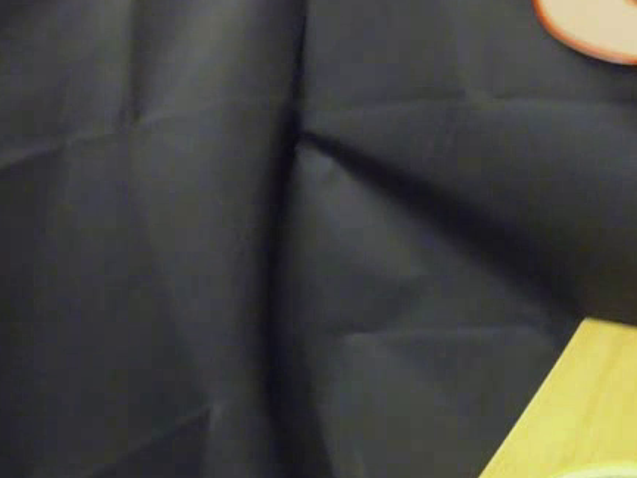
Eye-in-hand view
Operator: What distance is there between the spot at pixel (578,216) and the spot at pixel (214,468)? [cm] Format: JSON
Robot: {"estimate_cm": 67}
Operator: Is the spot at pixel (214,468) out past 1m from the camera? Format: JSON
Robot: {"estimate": false}
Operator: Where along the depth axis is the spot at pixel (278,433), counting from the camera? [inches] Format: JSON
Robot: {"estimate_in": 29}
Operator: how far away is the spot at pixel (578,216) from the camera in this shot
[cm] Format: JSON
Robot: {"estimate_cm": 51}
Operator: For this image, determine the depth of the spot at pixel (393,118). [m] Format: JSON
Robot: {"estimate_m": 0.62}
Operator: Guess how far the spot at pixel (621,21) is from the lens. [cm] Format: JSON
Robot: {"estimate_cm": 39}
